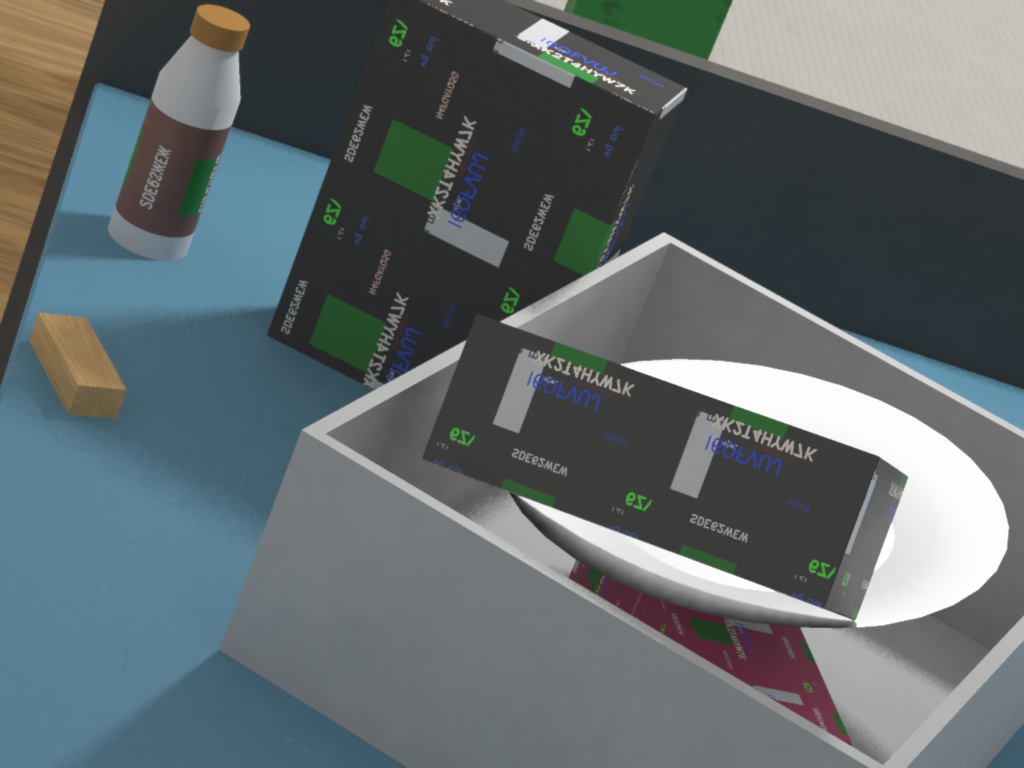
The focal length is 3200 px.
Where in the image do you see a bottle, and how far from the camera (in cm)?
(181, 139), 174.5 cm

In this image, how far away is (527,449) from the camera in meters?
1.437

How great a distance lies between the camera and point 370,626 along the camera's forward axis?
141.5 centimetres

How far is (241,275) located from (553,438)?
41.3 centimetres

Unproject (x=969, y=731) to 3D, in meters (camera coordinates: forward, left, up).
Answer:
(1.470, -0.210, -0.159)

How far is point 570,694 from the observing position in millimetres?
1379

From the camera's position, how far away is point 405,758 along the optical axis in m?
1.426

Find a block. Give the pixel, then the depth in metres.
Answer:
[77, 366], 1.603 metres

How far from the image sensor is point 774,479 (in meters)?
1.401

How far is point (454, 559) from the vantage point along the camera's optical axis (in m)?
1.387

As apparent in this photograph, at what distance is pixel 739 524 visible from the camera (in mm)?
1403

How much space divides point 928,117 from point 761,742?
4034 millimetres

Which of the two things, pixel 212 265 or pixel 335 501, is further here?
pixel 212 265

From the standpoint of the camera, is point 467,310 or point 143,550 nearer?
point 143,550

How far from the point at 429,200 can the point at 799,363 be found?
219mm

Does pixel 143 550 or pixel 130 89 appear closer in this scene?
pixel 143 550

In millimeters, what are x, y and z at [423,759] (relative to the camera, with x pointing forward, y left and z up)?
(1421, 39, -167)

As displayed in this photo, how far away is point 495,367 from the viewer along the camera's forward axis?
1447 mm

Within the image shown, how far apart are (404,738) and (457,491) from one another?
0.754 feet
